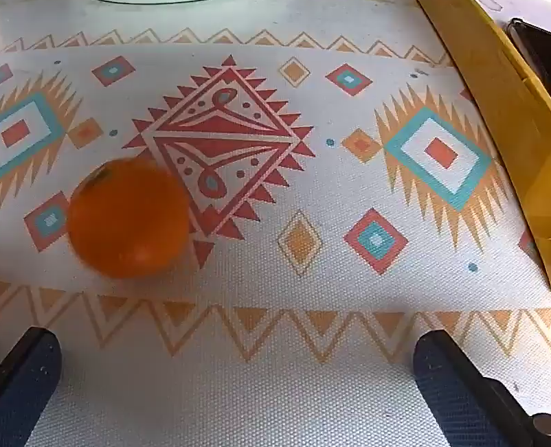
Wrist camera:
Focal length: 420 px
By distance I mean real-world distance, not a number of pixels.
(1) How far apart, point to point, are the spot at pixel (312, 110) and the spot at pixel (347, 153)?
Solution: 2.7 centimetres
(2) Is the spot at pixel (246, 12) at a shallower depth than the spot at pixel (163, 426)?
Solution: No
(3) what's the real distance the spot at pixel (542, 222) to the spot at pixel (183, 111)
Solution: 15.0 centimetres
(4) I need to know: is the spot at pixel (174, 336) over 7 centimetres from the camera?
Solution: Yes
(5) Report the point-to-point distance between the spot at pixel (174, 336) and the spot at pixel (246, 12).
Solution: 18.8 centimetres
